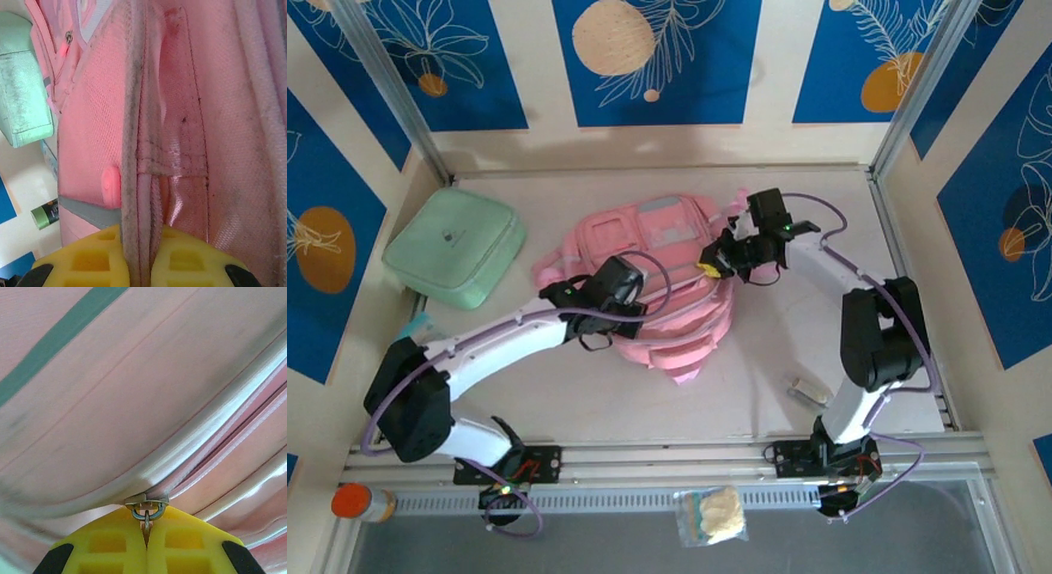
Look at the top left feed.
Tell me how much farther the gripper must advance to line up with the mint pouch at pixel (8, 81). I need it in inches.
Around 15.0 in to go.
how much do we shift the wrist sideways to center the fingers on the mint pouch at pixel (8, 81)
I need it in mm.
Maybe 237 mm to the left.
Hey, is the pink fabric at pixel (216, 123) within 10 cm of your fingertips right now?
yes
